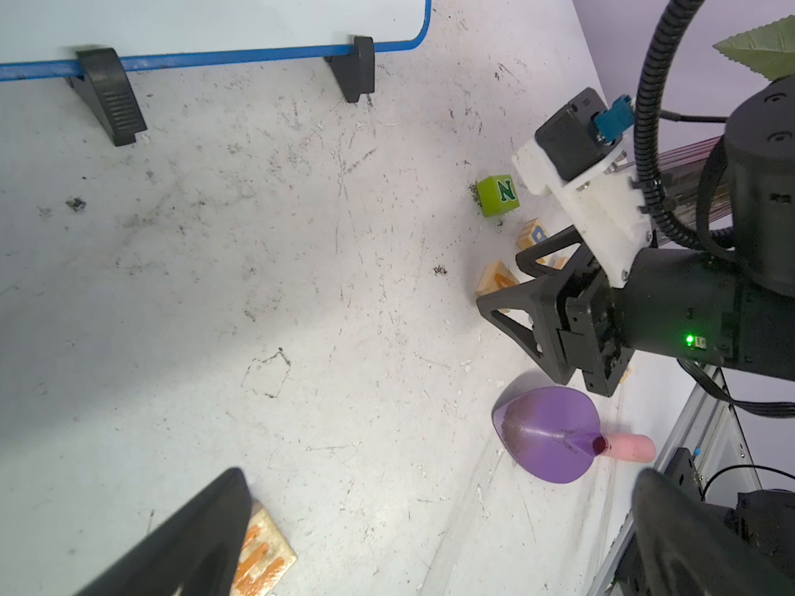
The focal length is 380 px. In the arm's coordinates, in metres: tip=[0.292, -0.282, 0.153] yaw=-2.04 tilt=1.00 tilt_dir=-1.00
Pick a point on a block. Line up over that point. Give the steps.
Block: pixel (498, 198)
Going straight down, the gripper lands at: (281, 455)
Gap right in the image ~ 0.149 m
Gap up in the image ~ 0.186 m
Image right, in the arm's axes = (cos(yaw), sin(yaw)) = (cos(-2.04), sin(-2.04)) = (-0.452, -0.892)
Image up, in the arm's axes = (-sin(yaw), cos(yaw)) = (0.892, -0.452)
Move = gap right * image right + gap up * image up = 0.149 * (-0.452, -0.892) + 0.186 * (0.892, -0.452) = (0.099, -0.217) m
Goal = tip + move = (0.292, -0.282) + (0.099, -0.217) = (0.391, -0.499) m
Distance to move = sqrt(0.099**2 + (-0.217)**2) = 0.239 m
Already lined up (within 0.02 m)? 0.239 >= 0.02, so no
